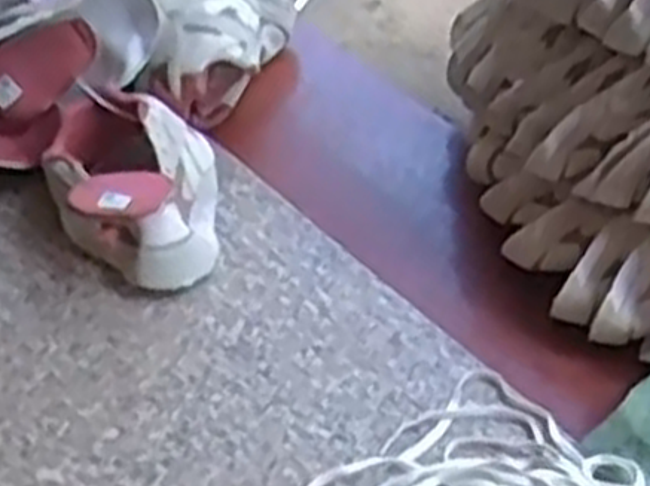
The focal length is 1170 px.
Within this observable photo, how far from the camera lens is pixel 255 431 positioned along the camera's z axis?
3.395ft

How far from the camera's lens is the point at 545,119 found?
3.534 ft

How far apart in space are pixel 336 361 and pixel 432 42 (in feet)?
1.812

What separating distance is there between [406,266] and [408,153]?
14.3cm

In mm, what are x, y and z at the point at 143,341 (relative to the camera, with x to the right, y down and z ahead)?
(-168, 91, 1118)

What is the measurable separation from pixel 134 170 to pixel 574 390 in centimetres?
47.4

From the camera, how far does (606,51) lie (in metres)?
1.038

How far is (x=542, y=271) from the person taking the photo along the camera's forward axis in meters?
1.112

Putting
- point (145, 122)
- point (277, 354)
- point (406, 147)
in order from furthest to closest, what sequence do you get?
point (406, 147) > point (145, 122) > point (277, 354)

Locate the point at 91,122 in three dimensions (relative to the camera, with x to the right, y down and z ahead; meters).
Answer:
(-0.242, -0.126, 1.241)

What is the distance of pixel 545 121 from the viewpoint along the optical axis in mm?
1077

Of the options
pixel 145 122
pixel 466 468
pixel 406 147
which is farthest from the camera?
pixel 406 147

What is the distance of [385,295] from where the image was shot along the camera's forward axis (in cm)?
112.8

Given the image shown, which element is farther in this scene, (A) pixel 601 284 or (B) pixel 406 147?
(B) pixel 406 147

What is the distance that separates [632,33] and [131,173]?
49.6 cm

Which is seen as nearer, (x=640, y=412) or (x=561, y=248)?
(x=640, y=412)

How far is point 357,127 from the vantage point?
1.389m

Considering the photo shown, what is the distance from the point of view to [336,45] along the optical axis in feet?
4.807

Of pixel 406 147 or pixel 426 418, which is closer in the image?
pixel 426 418

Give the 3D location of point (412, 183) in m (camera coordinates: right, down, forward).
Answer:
(0.099, -0.067, 1.309)

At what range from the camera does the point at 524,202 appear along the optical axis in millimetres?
1125

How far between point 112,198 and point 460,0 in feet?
2.294

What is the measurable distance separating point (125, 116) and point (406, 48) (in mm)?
406
